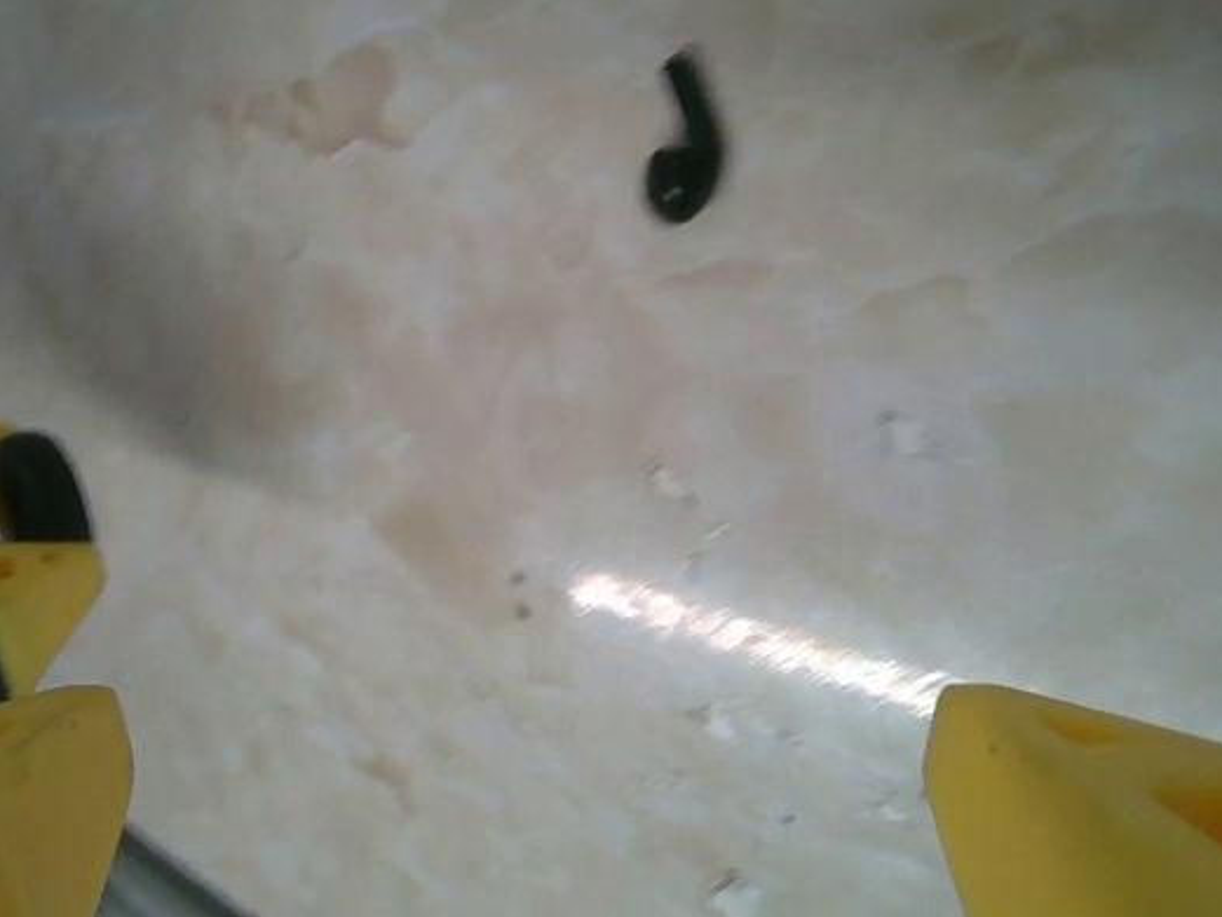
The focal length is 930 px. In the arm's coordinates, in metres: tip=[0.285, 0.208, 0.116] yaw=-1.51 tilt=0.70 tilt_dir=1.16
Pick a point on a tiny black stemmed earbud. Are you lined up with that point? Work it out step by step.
Tiny black stemmed earbud: pixel (681, 172)
Going straight down, the gripper lands at: (856, 498)
Offset right in the picture ~ -0.035 m
Offset up in the picture ~ 0.063 m
Picture right, in the arm's axes = (cos(yaw), sin(yaw)) = (cos(-1.51), sin(-1.51)) = (0.061, -0.998)
Picture up, in the arm's axes = (-sin(yaw), cos(yaw)) = (0.998, 0.061)
Move = offset right * picture right + offset up * picture up = -0.035 * (0.061, -0.998) + 0.063 * (0.998, 0.061) = (0.061, 0.039) m
New position = tip + move = (0.285, 0.208) + (0.061, 0.039) = (0.346, 0.247) m
Distance to move = sqrt(0.061**2 + 0.039**2) = 0.072 m
Lined up (within 0.02 m)? 0.072 >= 0.02, so no
